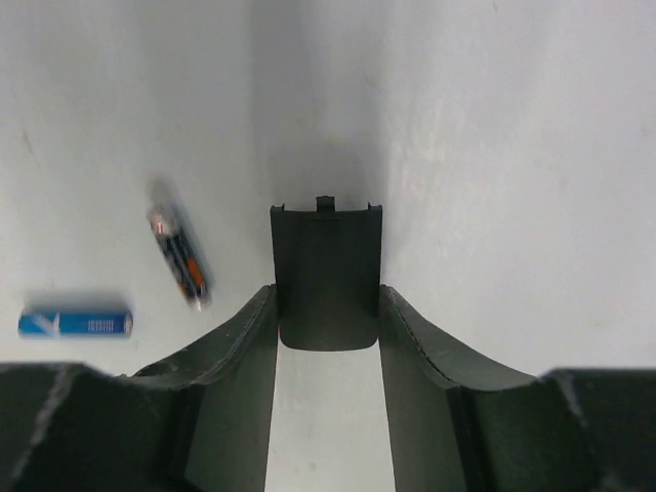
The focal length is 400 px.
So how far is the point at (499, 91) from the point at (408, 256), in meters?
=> Estimated: 0.066 meters.
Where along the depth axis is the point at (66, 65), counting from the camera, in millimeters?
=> Somewhere near 125 millimeters.
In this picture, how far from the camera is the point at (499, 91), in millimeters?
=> 130 millimeters, roughly.
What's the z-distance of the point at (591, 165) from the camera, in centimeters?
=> Looks like 14.1 centimeters.
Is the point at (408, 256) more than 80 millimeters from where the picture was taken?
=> Yes.
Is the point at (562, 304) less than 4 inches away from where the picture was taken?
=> No.
